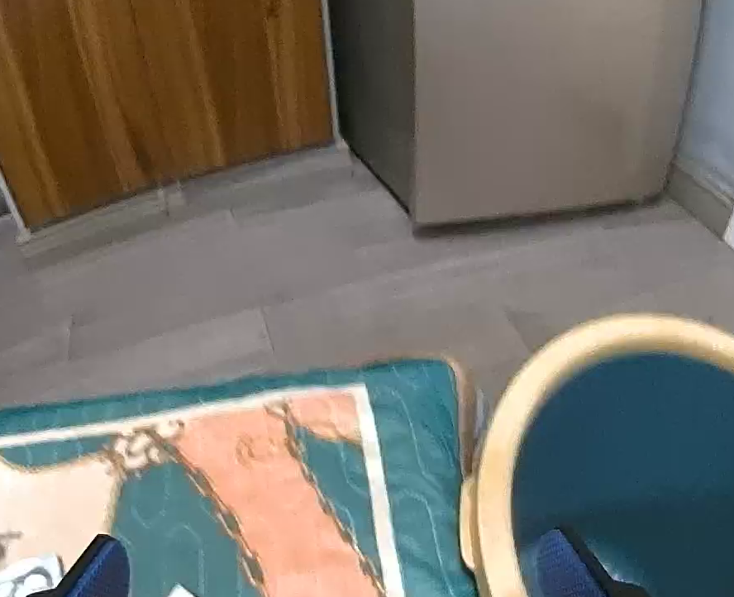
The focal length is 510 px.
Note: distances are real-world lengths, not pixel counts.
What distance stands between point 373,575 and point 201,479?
101mm

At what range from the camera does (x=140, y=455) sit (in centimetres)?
24.8

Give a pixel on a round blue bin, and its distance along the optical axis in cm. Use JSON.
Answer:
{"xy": [690, 508], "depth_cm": 30.4}

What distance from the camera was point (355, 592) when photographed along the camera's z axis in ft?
0.618

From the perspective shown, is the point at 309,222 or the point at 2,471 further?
the point at 309,222

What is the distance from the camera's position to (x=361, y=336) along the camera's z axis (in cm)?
64.4

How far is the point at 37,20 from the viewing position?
573 mm

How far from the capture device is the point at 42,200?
755 mm

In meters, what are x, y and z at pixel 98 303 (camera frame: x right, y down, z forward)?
(-0.418, -0.006, 0.724)

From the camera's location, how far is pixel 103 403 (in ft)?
0.896

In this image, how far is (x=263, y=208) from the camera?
89.7 centimetres

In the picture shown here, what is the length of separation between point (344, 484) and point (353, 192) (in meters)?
0.751

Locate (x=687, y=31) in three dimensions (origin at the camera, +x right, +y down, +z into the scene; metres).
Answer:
(0.553, -0.497, 0.671)

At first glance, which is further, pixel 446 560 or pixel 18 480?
pixel 18 480

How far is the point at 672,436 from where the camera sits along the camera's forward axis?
0.300 meters

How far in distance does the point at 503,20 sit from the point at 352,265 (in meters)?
0.421

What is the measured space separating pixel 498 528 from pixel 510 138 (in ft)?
2.123

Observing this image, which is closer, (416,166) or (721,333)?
(721,333)
